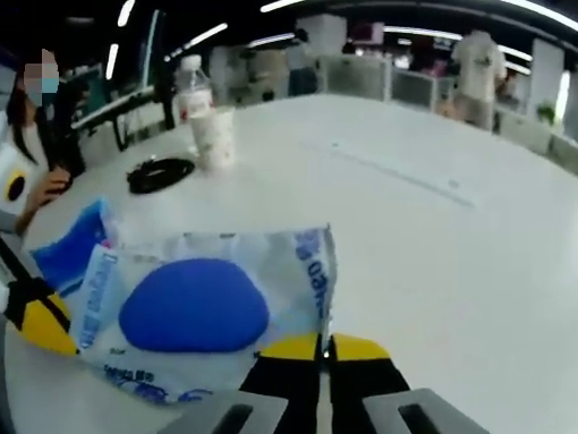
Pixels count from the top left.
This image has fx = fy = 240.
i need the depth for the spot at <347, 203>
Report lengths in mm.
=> 238 mm
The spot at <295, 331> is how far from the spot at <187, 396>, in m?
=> 0.074 m
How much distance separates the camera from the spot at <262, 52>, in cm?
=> 437.5 cm
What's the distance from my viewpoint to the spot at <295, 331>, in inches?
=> 5.0 in
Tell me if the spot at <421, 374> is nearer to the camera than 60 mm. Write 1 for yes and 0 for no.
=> 0
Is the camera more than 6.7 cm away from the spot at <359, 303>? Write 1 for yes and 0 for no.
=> 1
